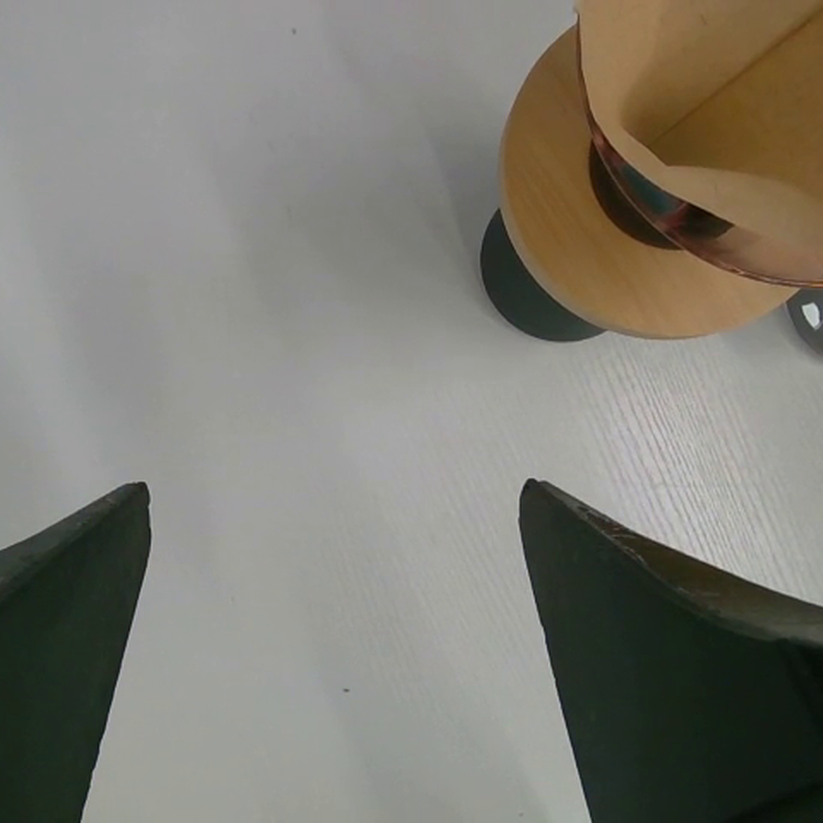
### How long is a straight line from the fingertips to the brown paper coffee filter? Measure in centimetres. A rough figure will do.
18

